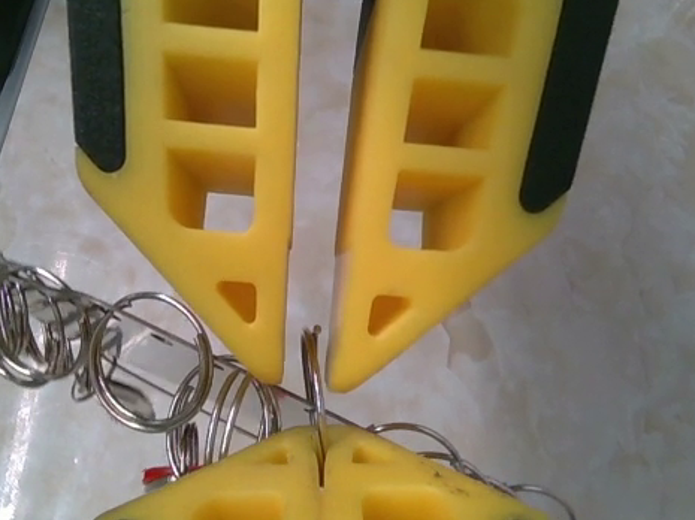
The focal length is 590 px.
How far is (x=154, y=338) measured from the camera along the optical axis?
0.308 meters

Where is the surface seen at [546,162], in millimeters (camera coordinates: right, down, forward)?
(24, -12, 72)

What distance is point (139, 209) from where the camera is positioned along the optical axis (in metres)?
0.070

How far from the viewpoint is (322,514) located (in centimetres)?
6.6

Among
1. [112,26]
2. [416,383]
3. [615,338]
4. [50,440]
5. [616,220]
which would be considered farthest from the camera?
[616,220]

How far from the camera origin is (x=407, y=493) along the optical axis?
7.2 centimetres

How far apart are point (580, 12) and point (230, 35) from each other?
0.040 m

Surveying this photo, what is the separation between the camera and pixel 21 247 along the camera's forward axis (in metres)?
0.319

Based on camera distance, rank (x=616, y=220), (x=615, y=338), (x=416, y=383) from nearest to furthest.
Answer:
(x=416, y=383), (x=615, y=338), (x=616, y=220)

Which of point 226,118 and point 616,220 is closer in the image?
point 226,118

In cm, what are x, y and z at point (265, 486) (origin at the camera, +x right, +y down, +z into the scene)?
(-1.0, 2.7, 7.2)

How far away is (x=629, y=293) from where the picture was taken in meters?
0.362

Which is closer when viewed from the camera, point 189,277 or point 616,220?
point 189,277

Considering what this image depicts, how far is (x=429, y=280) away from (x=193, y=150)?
0.034m

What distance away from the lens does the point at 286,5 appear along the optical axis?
6.4 centimetres

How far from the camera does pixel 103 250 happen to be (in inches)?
12.80

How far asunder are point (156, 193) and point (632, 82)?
0.462m

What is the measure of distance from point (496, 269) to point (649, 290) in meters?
0.332

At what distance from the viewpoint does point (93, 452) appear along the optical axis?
0.917ft

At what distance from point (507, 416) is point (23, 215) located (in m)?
0.291

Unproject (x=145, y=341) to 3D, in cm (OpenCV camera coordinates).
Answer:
(-10.6, 4.3, 30.7)

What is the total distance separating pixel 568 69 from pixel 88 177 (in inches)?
2.29

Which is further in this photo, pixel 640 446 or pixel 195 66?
pixel 640 446
